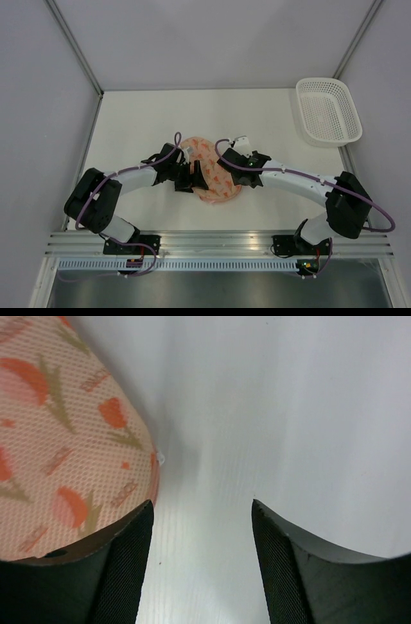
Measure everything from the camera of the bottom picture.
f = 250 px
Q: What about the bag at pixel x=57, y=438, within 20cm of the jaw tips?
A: Yes
